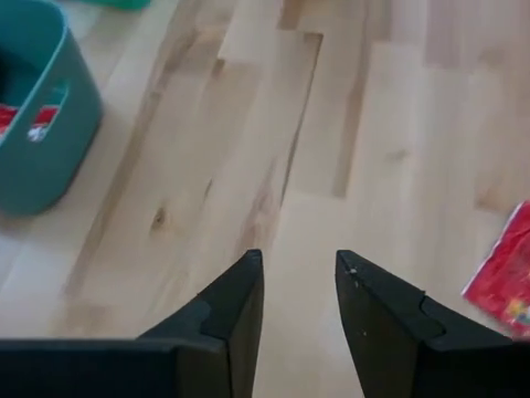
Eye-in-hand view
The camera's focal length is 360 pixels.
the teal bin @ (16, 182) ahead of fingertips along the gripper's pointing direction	113 mm
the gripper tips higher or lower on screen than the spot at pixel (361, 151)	lower
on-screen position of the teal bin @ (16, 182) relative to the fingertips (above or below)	above
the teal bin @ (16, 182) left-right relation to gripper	left
